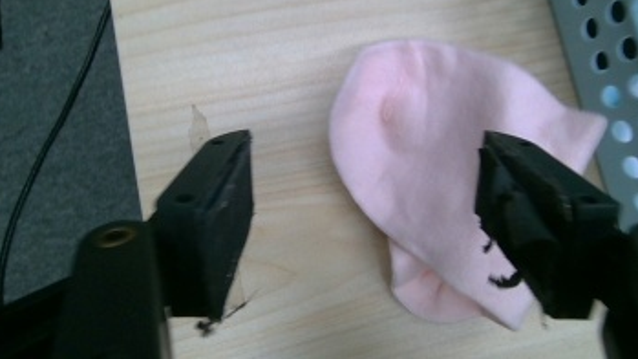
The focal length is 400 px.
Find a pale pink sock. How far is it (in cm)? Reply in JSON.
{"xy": [428, 92], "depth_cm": 17.7}
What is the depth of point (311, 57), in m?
0.19
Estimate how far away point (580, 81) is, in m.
0.18
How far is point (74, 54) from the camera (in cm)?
83.7
